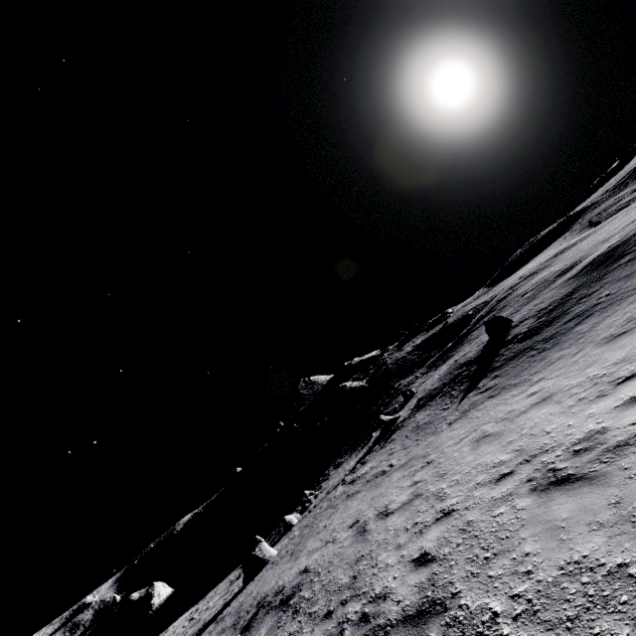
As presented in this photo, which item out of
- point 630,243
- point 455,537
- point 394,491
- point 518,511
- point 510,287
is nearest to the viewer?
point 518,511

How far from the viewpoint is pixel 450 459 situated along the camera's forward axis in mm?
8555

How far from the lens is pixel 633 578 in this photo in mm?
2533

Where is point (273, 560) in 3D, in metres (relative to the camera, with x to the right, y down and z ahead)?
(-2.03, 11.16, 14.61)

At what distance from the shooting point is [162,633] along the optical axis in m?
26.6

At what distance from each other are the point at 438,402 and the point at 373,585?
13.0 metres

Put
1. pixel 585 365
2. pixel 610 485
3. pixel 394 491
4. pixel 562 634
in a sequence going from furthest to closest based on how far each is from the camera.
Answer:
pixel 394 491, pixel 585 365, pixel 610 485, pixel 562 634

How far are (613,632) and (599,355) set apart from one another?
7282mm

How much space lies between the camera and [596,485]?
3.72 meters

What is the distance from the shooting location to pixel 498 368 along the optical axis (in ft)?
46.9

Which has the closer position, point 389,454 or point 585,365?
point 585,365

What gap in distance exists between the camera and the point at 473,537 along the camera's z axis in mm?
4641

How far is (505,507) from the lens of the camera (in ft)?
15.5

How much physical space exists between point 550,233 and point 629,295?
4969 centimetres

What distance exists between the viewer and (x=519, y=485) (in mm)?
5000

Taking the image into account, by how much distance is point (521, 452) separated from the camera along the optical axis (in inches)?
235

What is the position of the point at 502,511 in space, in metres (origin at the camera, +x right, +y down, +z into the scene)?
(2.72, 2.85, 4.69)

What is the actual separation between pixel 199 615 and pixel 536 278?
3606cm

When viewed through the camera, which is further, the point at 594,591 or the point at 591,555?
the point at 591,555

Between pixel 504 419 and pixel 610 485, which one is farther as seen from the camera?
pixel 504 419

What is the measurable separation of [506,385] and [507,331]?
332 inches

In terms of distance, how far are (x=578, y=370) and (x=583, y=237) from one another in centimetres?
3107

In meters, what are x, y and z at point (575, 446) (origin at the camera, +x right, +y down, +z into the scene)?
(3.93, 1.96, 4.85)
